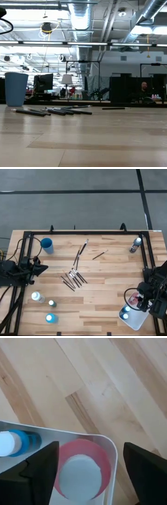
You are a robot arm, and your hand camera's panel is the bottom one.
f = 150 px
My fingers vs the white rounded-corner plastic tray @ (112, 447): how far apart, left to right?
Right: 3.1 centimeters

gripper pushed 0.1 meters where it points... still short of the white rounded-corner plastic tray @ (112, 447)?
No

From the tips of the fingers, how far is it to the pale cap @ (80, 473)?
2.2 centimeters

